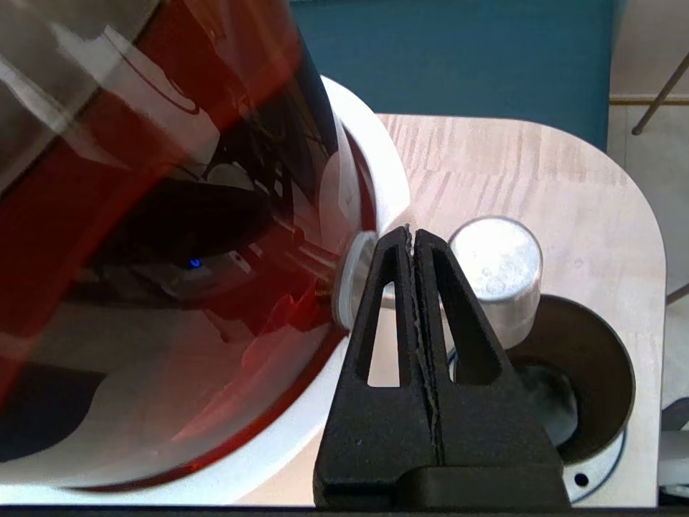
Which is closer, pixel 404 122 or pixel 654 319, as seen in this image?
pixel 654 319

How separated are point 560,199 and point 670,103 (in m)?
1.102

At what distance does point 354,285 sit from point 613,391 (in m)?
0.148

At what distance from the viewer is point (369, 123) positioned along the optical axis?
0.202m

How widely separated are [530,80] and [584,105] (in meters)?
0.111

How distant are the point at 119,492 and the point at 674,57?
134.2cm

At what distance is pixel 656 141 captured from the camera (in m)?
1.180

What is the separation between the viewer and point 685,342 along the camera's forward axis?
962mm

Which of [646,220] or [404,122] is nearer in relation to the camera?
[646,220]

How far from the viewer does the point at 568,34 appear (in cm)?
87.6

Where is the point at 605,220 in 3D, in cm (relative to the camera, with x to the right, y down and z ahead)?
(22.1, -3.3, 38.7)

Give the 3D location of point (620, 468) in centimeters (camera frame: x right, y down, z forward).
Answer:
(18.5, 14.1, 30.3)

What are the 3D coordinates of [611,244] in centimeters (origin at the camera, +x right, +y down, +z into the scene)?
(22.0, -1.2, 37.7)

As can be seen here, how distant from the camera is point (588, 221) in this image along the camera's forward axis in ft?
1.284

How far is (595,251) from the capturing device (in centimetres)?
37.9

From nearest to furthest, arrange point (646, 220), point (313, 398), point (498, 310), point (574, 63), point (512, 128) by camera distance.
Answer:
point (498, 310), point (313, 398), point (646, 220), point (512, 128), point (574, 63)

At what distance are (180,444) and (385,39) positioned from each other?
1.026m

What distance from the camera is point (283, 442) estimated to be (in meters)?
0.142

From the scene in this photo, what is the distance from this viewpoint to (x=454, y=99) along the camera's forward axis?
882mm

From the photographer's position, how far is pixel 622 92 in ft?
3.949

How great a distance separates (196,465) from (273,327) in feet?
0.175

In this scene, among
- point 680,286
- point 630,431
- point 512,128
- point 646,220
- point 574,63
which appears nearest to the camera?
point 630,431

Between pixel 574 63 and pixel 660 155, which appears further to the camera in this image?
pixel 660 155
